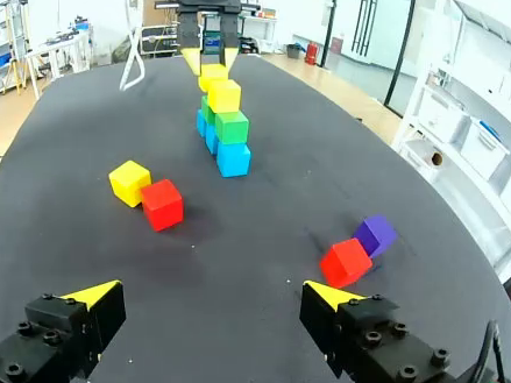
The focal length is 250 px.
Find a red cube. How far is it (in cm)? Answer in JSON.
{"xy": [161, 198], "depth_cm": 20.7}
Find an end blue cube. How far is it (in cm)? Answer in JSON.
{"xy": [233, 157], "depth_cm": 26.5}
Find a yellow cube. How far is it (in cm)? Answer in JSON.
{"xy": [222, 91], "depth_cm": 24.9}
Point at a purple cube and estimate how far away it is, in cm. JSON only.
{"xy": [375, 233], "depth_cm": 19.6}
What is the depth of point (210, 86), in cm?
26.9
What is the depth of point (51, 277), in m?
0.170
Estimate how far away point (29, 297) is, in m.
0.152
